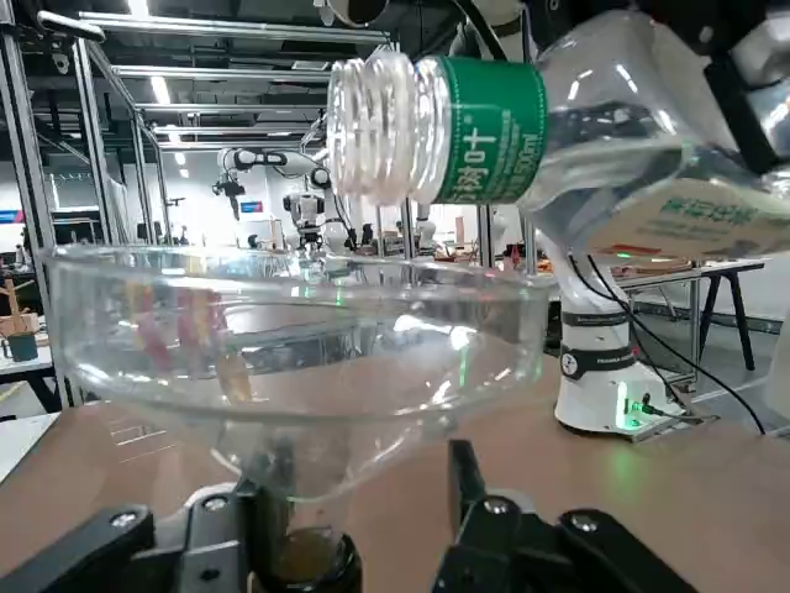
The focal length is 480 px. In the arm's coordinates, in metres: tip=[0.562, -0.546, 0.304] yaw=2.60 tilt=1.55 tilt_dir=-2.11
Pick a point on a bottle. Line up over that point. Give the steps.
Bottle: pixel (585, 138)
Where the gripper would land: below the picture
Offset right in the picture: about 0.097 m
Offset up in the picture: about 0.069 m
Picture right, in the arm's axes = (cos(yaw), sin(yaw)) = (cos(2.60), sin(2.60)) = (-0.857, 0.516)
Picture up, in the arm's axes = (-sin(yaw), cos(yaw)) = (-0.516, -0.857)
Move = offset right * picture right + offset up * picture up = 0.097 * (-0.857, 0.516) + 0.069 * (-0.516, -0.857) = (-0.119, -0.009) m
Goal = tip + move = (0.562, -0.546) + (-0.119, -0.009) = (0.443, -0.555) m
Distance to move = sqrt((-0.119)^2 + (-0.009)^2) = 0.119 m
Lined up already (within 0.02 m)? 0.119 >= 0.02, so no
